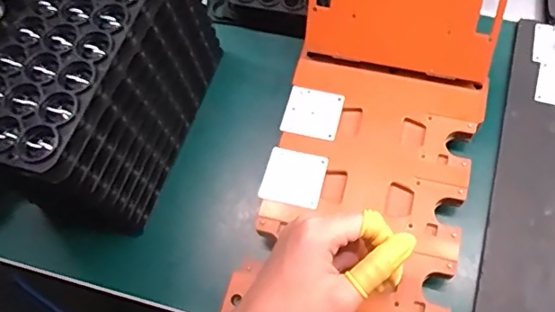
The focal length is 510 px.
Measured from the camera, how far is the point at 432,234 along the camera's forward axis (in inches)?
15.49

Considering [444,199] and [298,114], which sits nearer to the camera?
[444,199]

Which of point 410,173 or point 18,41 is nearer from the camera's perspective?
point 18,41

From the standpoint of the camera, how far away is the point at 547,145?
17.09 inches

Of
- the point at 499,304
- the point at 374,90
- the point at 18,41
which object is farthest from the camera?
the point at 374,90

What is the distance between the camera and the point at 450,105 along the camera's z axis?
0.427 m

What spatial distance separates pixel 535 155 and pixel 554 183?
2.9 cm

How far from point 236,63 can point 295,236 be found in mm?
227

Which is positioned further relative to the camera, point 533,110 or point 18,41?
point 533,110

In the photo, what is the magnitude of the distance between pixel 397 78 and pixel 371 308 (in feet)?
0.640

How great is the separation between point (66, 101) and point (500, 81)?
36.1 cm

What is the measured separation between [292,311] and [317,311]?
16 mm

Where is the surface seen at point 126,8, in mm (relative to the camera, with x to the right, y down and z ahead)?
(-100, -100, 358)

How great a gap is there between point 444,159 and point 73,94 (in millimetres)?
278

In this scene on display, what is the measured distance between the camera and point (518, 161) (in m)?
0.431

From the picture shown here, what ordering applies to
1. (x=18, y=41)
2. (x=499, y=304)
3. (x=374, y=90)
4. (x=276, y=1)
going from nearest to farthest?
(x=18, y=41) < (x=499, y=304) < (x=374, y=90) < (x=276, y=1)

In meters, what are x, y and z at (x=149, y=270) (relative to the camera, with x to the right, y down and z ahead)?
(-0.105, 0.095, 0.454)

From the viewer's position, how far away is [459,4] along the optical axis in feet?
1.296

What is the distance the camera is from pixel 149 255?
0.457m

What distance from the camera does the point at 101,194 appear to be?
1.246ft

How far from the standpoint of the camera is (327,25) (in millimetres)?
439

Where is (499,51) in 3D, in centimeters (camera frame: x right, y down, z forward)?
(21.4, -10.0, 47.0)

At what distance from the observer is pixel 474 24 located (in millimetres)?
399
